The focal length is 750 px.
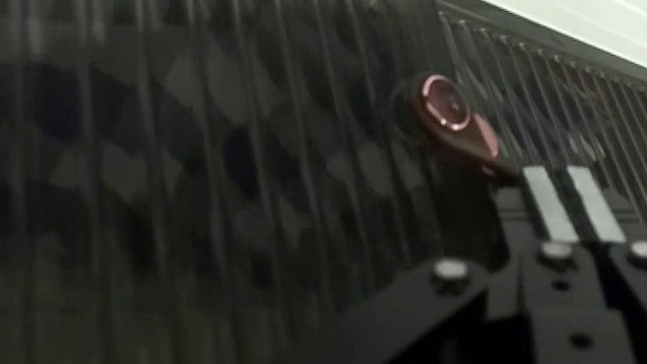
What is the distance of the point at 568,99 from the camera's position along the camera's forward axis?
296 mm

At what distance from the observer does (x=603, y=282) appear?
0.408 ft

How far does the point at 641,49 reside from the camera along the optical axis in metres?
0.35

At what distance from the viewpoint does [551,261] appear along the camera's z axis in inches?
4.84

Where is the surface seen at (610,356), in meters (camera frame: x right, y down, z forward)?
(0.037, 0.022, 0.093)

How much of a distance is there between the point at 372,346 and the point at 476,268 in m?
0.03

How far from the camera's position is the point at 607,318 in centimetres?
10.0

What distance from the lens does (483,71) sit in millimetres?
267

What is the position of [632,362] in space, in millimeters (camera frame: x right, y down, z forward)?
(39, 23, 91)

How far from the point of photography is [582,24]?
1.061 feet

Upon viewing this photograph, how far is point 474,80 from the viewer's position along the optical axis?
26.0cm

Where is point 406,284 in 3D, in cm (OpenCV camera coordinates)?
(1.3, 1.6, 11.9)

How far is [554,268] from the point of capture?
0.400 feet
